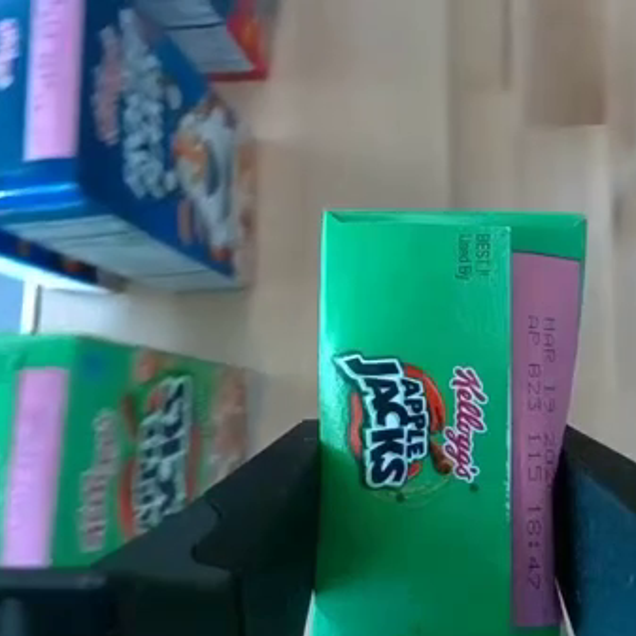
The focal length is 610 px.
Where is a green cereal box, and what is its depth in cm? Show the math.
Location: (450, 284)
Edge pixels: (322, 439), (558, 445)
Apparent size = sqrt((558 - 322)^2 + (445 - 439)^2) = 236 px
Real size ≈ 3.5 cm
Distance from the camera = focal length * real size / apparent size = 610 * 3.5 / 236 = 9.0 cm
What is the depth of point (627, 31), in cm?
29.7
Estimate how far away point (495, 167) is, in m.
0.302
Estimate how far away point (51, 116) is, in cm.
15.7
